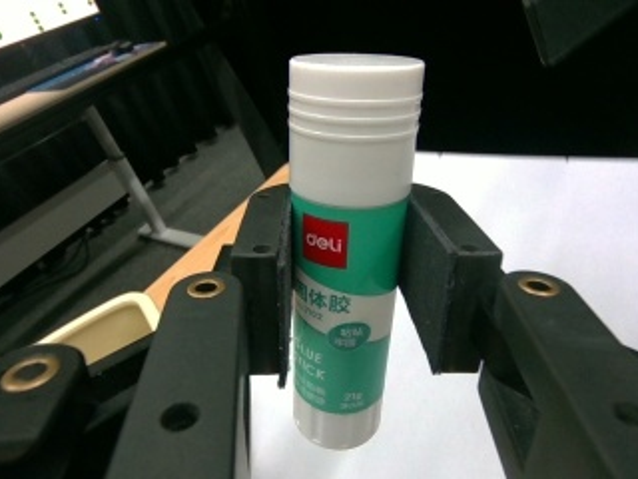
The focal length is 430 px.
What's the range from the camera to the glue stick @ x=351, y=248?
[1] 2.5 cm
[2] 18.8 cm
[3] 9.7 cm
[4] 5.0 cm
3

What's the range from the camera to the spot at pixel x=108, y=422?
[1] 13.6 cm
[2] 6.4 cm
2

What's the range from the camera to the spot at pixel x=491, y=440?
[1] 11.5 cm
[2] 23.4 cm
2

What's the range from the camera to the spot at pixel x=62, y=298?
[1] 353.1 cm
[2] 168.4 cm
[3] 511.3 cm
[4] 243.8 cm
2

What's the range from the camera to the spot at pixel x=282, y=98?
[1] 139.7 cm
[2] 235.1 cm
1

